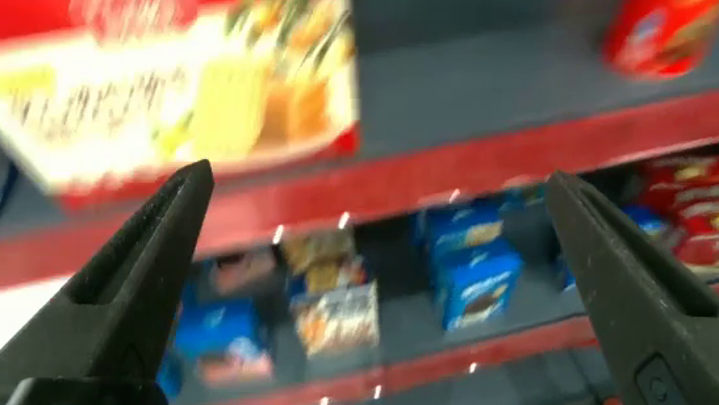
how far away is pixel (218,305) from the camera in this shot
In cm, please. about 55.8cm
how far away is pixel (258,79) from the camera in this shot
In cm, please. about 24.7cm
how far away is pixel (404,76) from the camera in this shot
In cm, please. about 36.6cm
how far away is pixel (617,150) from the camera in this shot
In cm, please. about 33.9cm
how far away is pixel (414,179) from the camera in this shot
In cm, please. about 31.5cm
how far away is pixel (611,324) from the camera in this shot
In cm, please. about 9.7cm
